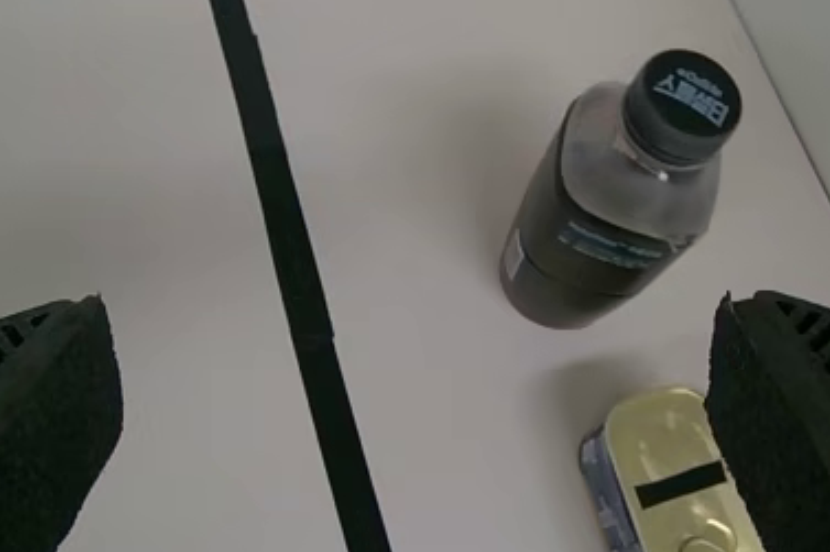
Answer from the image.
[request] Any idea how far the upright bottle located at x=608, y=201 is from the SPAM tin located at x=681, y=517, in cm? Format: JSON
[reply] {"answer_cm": 14.1}
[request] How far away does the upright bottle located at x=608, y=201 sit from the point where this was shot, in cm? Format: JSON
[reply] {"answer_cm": 32.8}
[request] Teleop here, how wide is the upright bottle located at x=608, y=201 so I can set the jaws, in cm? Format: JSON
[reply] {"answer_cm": 7.0}
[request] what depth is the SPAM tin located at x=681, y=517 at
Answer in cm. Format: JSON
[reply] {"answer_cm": 36.5}
